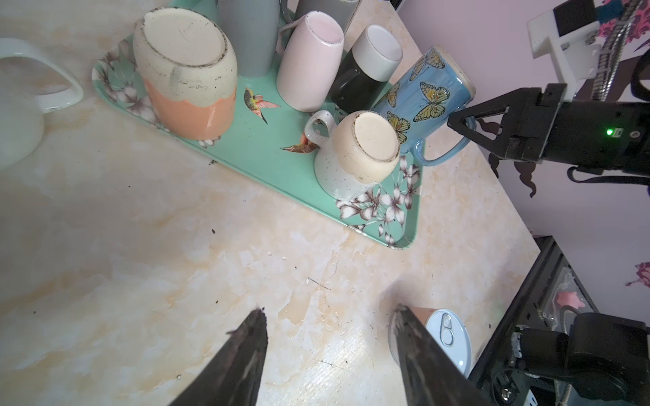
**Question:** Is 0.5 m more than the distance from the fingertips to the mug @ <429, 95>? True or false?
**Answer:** True

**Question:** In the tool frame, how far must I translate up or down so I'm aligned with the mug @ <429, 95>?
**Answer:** Up: 0.062 m

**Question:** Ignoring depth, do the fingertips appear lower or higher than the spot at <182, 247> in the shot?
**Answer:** Lower

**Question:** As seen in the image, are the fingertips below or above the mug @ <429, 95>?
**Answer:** Below

